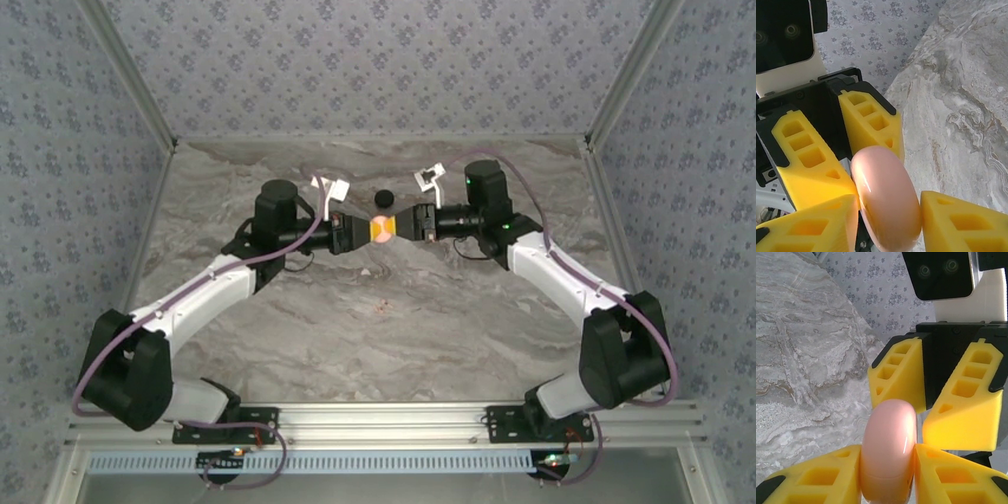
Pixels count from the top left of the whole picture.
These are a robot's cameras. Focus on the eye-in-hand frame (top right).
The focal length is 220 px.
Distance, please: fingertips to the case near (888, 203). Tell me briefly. The distance from the fingertips to the case near (888, 203) is 0.013 metres.
